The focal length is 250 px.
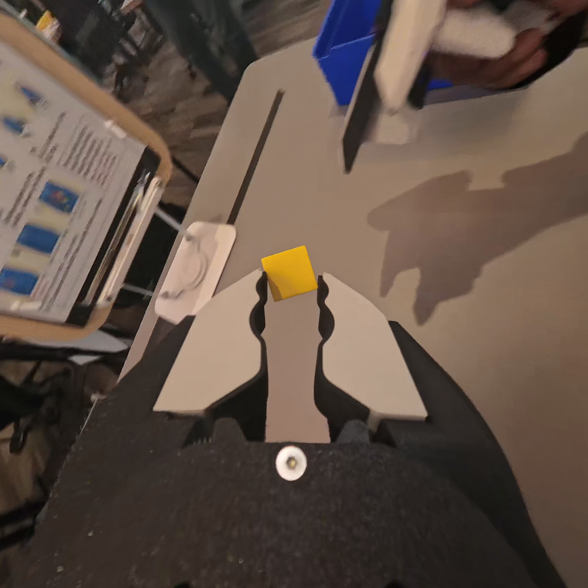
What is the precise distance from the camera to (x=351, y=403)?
66 mm

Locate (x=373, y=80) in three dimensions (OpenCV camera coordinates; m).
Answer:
(0.057, -0.154, 0.177)

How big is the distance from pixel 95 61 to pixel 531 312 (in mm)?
4649

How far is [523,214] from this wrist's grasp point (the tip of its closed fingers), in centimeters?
31.4

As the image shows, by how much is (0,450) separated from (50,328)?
11.187ft

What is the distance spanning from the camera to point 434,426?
0.061m

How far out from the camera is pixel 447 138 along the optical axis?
1.162 ft

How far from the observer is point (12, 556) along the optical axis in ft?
5.830

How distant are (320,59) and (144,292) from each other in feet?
1.628

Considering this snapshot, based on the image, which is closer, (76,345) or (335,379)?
(335,379)

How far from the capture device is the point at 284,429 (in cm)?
34.7

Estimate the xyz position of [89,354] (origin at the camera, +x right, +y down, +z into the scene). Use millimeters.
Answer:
(-932, 274, 1124)

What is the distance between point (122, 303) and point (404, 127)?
4.335 feet

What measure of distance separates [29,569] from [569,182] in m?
0.453

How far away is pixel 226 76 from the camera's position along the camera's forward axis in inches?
82.97

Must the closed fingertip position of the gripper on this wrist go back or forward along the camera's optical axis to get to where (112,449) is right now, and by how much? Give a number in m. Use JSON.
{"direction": "back", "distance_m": 0.089}

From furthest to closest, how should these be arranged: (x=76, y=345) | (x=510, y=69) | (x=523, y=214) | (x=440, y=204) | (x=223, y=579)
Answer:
1. (x=76, y=345)
2. (x=440, y=204)
3. (x=523, y=214)
4. (x=510, y=69)
5. (x=223, y=579)

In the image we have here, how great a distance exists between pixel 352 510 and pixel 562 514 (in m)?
0.316

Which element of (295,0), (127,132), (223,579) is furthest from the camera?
(295,0)

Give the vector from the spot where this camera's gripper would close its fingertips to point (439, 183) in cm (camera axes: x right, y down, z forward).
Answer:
(20.2, -14.4, 19.9)

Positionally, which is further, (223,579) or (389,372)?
(389,372)

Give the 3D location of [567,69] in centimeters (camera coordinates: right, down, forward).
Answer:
(34.1, -28.0, 30.8)

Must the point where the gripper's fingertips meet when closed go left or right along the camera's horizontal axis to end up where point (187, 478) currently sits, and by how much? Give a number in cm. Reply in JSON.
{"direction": "left", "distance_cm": 1.9}

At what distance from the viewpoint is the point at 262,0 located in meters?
2.331

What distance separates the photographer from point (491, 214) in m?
0.302

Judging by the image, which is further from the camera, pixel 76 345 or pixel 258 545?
pixel 76 345

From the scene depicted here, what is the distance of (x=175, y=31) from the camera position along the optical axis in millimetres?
1703
